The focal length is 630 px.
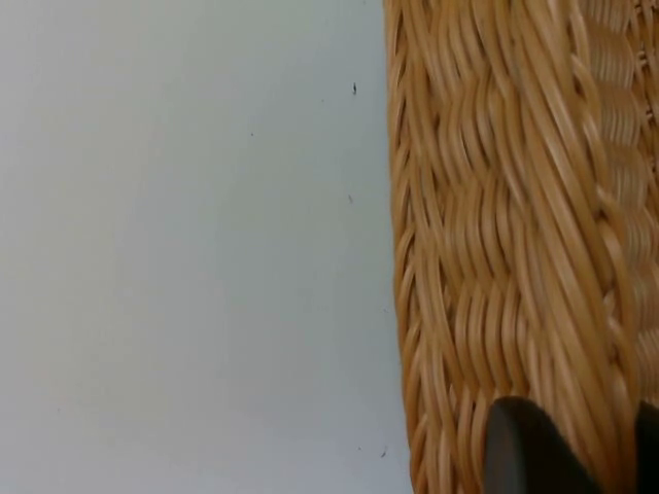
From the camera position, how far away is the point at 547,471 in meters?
0.087

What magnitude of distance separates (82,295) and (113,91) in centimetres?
8.2

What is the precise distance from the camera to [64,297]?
0.230m

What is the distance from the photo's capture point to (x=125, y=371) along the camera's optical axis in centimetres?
23.7

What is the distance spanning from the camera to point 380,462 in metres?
0.301

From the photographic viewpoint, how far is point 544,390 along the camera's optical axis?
115 mm

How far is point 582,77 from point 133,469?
0.200 metres

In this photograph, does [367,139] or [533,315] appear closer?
[533,315]

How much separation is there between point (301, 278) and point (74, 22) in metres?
0.138

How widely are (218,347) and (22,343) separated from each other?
0.072 m

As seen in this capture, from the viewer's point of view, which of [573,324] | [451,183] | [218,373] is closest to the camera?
[573,324]

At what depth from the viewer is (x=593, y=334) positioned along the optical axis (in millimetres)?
111

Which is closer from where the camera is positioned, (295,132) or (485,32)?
(485,32)

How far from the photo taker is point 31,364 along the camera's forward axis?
0.222 m

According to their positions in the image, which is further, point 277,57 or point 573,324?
point 277,57

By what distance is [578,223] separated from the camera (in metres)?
0.116

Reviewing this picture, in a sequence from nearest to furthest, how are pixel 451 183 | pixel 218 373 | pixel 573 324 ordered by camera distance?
pixel 573 324
pixel 451 183
pixel 218 373

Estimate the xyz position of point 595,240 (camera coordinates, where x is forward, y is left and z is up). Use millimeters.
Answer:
(114, -47, 3)

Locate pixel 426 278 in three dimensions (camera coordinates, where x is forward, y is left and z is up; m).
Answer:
(0.159, -0.024, -0.005)

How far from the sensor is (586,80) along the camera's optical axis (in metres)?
0.119

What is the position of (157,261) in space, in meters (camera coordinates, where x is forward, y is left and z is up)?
(0.250, 0.070, -0.001)

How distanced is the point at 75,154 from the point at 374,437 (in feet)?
0.590

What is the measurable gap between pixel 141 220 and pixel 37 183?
39 mm
